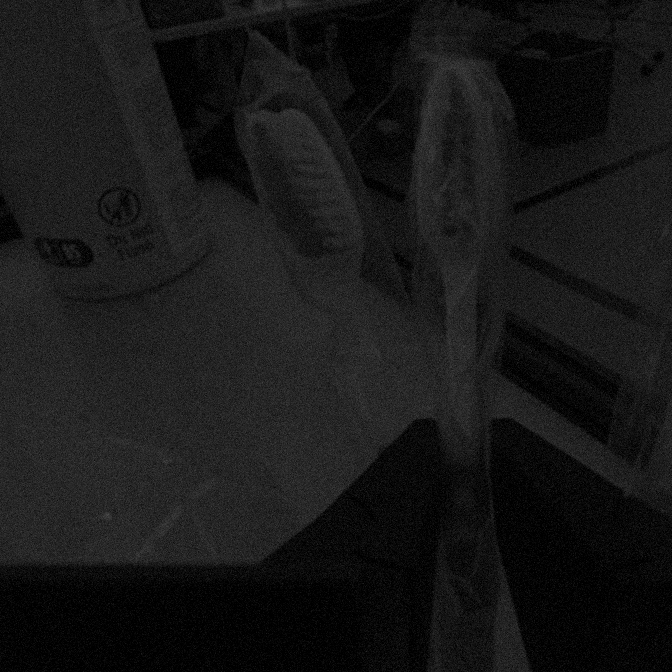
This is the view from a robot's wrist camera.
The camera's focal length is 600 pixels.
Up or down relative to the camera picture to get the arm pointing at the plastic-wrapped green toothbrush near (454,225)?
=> up
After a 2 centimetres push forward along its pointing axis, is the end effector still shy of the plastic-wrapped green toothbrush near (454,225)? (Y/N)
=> N
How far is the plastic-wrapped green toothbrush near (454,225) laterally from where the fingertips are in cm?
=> 0.2 to the left
